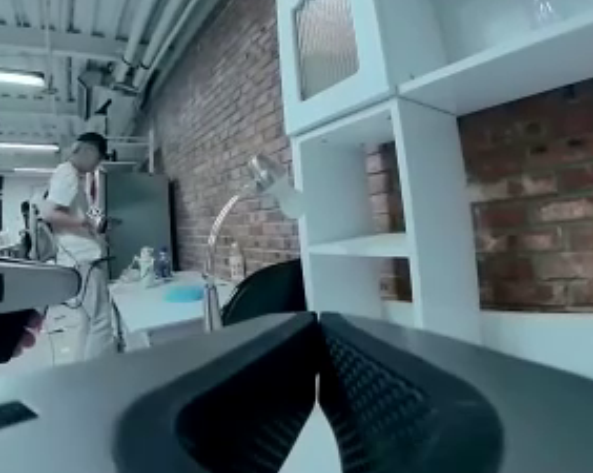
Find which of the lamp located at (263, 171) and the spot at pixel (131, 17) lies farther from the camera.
the spot at pixel (131, 17)
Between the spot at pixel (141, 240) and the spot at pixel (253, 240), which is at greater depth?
the spot at pixel (141, 240)
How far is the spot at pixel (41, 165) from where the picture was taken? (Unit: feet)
approx. 13.1 feet
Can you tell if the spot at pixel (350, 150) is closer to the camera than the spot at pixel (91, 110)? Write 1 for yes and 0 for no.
1
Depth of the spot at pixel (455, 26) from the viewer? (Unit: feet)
approx. 1.8 feet
